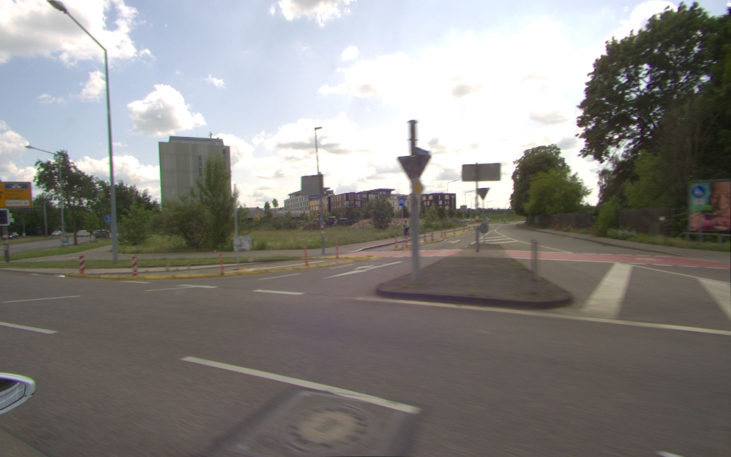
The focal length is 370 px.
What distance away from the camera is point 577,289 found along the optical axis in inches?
335

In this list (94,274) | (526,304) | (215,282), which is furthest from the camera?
(94,274)

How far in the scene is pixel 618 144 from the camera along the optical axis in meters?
43.7

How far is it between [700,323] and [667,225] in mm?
19997

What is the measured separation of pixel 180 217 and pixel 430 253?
17.5 m

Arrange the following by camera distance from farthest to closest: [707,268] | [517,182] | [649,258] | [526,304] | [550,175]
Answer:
1. [517,182]
2. [550,175]
3. [649,258]
4. [707,268]
5. [526,304]

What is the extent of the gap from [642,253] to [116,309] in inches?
827

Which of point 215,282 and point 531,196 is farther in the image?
point 531,196

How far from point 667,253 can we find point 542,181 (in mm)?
40580

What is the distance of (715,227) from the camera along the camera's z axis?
65.8ft

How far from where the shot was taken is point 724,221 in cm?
1986

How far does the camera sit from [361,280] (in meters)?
10.5

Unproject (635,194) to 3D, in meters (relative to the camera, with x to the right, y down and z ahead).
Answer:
(19.75, -2.92, 27.43)

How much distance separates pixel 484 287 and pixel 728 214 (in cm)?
2036

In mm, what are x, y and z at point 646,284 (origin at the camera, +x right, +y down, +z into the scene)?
(6916, 1155, 9225)

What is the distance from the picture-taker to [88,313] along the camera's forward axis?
23.0 feet

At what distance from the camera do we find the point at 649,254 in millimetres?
17086

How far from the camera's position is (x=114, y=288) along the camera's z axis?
1004cm

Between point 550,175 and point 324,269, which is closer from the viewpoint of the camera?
point 324,269

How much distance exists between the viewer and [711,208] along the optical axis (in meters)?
20.1

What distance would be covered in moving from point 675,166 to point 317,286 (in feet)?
80.3

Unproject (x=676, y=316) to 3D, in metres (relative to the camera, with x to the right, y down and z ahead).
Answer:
(5.09, 1.27, 6.12)

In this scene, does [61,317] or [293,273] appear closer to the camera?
[61,317]
